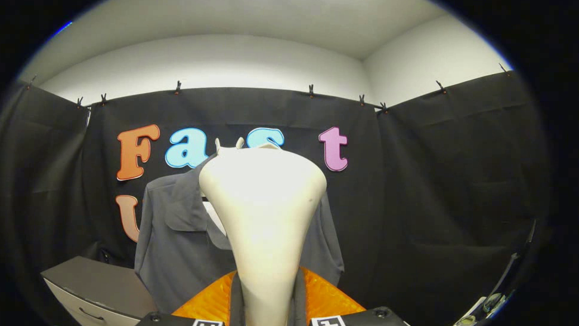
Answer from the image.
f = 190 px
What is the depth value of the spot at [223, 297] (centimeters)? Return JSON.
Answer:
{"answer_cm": 8.3}
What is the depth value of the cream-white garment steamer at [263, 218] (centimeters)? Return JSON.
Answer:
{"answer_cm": 12.1}
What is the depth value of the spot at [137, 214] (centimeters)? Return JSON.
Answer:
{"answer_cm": 81.0}
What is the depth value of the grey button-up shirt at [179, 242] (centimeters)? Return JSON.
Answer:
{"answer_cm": 30.6}
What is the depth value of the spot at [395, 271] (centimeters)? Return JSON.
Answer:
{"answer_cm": 88.5}
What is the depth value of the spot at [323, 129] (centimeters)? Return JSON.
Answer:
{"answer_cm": 116.2}
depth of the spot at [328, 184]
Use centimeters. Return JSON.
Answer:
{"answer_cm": 108.3}
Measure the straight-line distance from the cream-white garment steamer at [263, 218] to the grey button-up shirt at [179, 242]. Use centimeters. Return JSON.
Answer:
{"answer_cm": 30.4}
